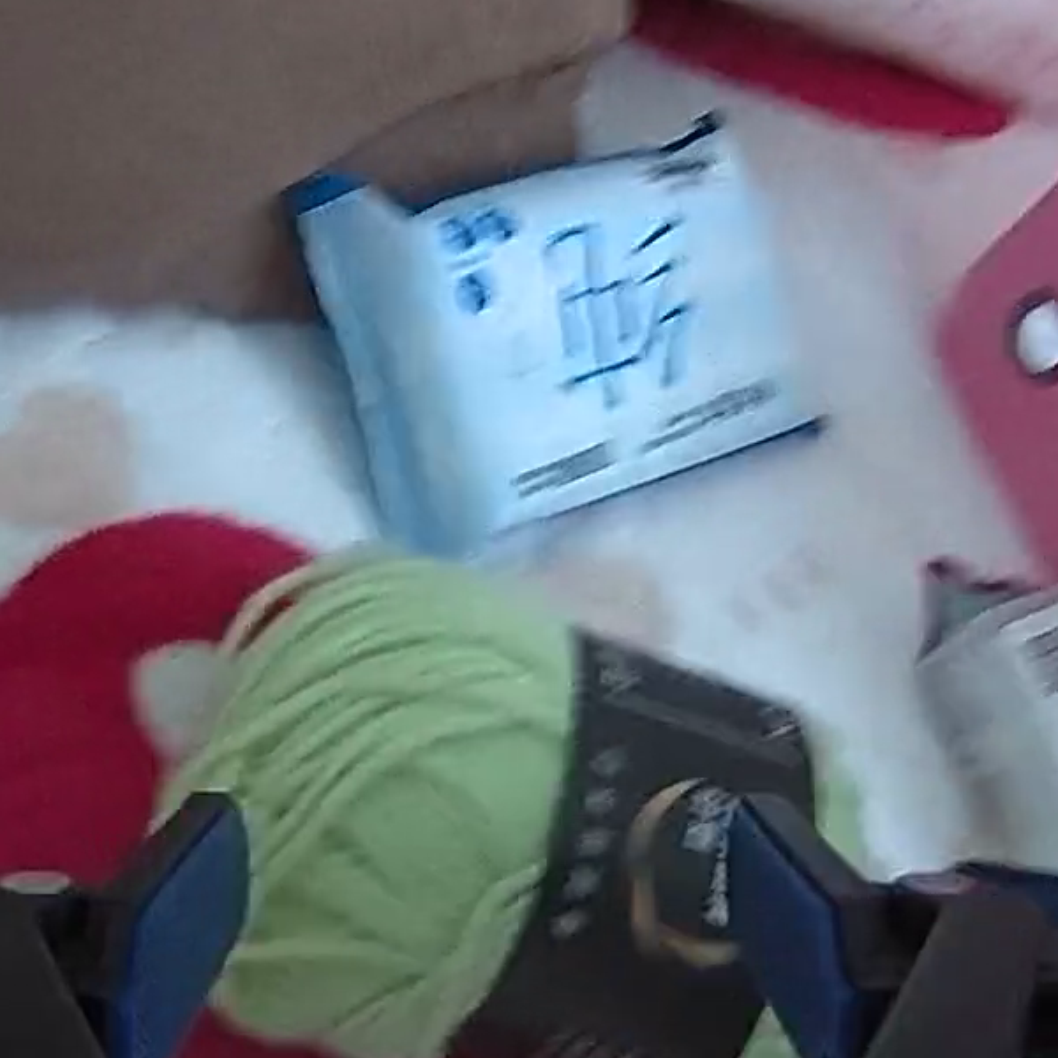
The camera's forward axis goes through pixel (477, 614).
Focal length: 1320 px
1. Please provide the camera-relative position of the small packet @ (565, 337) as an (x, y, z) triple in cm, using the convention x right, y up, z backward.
(1.9, 3.7, -27.4)
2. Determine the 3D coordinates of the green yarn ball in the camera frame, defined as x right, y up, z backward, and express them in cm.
(-1.2, -3.1, -17.6)
